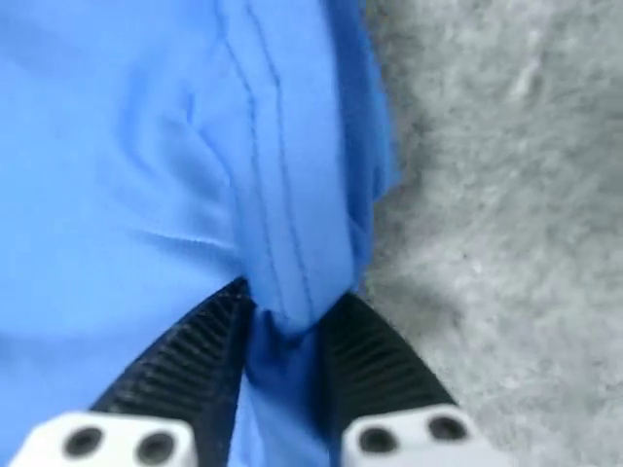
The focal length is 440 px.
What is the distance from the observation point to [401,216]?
0.113 meters

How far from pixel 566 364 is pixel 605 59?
0.278 ft

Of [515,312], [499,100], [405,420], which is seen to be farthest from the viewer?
[515,312]

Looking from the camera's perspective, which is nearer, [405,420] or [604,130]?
[405,420]

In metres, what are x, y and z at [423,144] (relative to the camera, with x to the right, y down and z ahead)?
(0.028, -0.020, 0.105)

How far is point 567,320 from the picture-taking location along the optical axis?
0.404 feet

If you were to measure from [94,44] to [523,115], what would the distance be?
9.7cm

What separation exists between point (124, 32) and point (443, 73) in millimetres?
71

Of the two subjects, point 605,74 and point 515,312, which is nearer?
point 605,74

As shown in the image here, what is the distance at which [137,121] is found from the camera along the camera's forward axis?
0.108 metres

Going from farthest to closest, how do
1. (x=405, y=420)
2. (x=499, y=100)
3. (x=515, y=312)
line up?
(x=515, y=312) > (x=499, y=100) > (x=405, y=420)

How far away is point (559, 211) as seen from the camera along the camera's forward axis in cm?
10.9

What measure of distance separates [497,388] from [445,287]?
4.1 cm

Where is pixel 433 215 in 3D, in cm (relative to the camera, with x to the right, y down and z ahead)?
(3.3, -0.3, 11.3)

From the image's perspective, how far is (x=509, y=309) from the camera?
0.123 m

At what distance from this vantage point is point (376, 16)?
9.4cm

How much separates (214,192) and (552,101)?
3.22 inches

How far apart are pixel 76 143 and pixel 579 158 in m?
0.122

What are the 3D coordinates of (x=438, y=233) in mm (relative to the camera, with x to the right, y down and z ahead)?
(34, 1, 115)

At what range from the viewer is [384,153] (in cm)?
10.3

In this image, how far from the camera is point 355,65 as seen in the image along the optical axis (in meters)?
0.093

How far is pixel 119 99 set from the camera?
106 mm

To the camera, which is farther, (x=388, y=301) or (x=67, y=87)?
(x=388, y=301)
